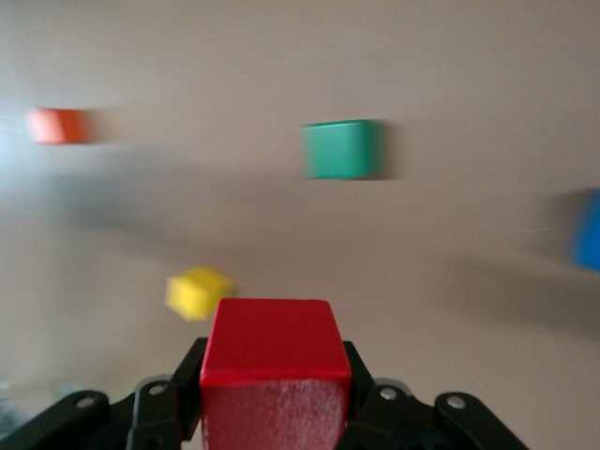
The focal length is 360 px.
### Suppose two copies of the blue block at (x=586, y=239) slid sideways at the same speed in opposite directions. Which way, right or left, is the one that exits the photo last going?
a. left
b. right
a

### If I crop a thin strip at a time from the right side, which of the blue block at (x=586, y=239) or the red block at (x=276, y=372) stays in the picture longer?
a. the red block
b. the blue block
a

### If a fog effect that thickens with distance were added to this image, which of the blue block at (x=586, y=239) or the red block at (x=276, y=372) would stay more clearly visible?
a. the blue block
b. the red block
b

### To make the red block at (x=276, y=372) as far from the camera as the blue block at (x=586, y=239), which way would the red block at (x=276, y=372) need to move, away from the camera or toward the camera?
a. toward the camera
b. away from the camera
b

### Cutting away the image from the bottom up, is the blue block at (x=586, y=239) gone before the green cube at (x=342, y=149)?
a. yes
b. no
a

